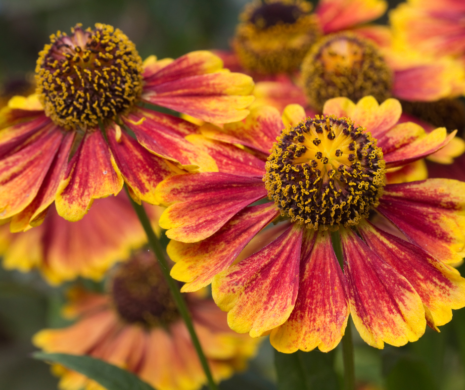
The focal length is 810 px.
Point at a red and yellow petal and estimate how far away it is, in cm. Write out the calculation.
Position in the image: (316, 301)
Endpoints: (306, 350), (328, 231)
Apparent size = sqrt((328 - 306)**2 + (350 - 231)**2) = 121 px
True size ~ 1.8 cm
Distance = focal length * true size / apparent size = 810 * 1.8 / 121 = 12.0 cm
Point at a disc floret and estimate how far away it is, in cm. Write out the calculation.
Position in the image: (325, 172)
Endpoints: (265, 173), (384, 172)
Apparent size = sqrt((384 - 265)**2 + (173 - 172)**2) = 119 px
True size ~ 1.8 cm
Distance = focal length * true size / apparent size = 810 * 1.8 / 119 = 12.3 cm
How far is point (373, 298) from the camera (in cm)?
11.9
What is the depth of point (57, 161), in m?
0.14
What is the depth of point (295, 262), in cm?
12.2
